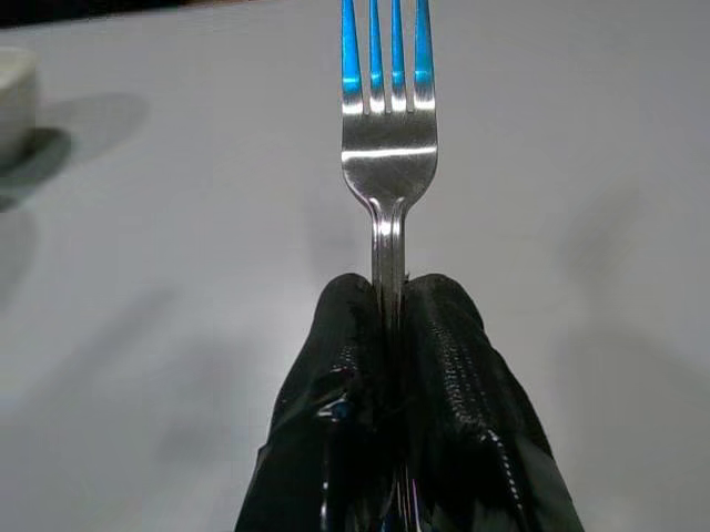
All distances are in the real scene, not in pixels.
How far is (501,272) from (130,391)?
6.67 inches

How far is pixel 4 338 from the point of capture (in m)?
0.220

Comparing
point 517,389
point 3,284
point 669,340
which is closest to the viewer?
point 517,389

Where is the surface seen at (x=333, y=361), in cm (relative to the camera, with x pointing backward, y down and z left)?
(-6.8, 1.5, 0.3)

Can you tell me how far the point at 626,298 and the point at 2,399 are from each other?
0.269 m

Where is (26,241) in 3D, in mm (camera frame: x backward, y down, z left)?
(-275, -12, 203)

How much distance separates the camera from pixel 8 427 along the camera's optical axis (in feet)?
0.608

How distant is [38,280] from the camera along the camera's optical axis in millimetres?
247

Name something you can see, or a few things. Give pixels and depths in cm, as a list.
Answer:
- fork (387, 156): 11.2 cm

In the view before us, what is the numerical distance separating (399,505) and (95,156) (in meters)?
0.352

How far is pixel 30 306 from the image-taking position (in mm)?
233

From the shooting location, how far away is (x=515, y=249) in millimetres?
212

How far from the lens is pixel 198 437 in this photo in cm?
17.0

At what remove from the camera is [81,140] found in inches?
14.11

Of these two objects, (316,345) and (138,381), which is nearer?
(316,345)

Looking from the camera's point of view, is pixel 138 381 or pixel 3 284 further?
pixel 3 284

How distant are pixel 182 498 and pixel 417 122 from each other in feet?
0.477

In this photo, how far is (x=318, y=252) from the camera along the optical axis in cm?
23.0
